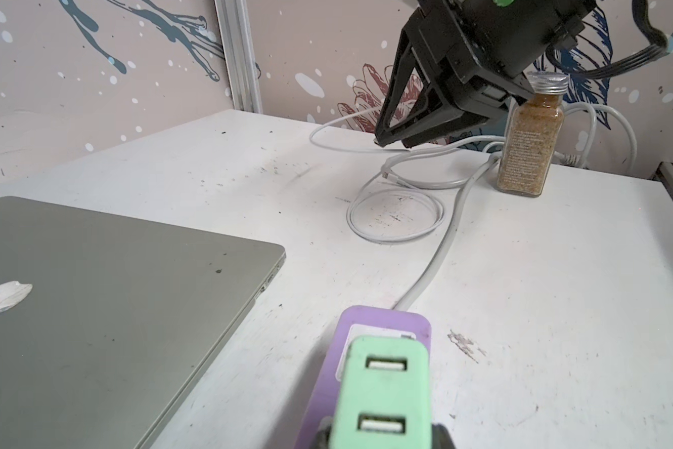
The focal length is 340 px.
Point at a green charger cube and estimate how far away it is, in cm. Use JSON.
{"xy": [382, 415], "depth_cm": 8.8}
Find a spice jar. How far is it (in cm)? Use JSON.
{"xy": [534, 126], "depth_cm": 34.3}
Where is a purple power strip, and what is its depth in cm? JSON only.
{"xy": [362, 320], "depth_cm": 17.4}
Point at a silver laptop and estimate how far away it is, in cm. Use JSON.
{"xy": [35, 396], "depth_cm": 16.8}
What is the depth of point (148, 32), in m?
0.539
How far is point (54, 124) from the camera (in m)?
0.449
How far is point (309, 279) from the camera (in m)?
0.264
